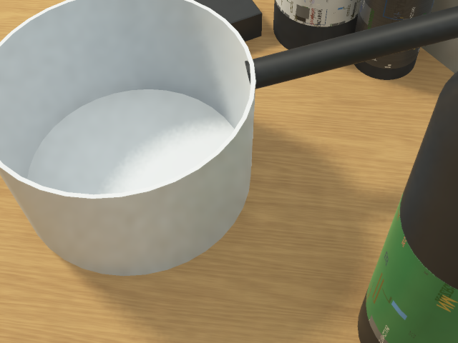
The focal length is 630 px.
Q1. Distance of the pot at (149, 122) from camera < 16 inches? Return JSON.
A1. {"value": false}

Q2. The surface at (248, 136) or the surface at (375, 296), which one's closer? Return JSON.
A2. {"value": "surface at (375, 296)"}

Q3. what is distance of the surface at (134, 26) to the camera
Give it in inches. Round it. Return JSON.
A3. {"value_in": 21}

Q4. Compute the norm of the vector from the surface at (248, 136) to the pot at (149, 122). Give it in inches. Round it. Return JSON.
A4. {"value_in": 6}

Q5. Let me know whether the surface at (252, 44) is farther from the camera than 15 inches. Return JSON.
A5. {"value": true}

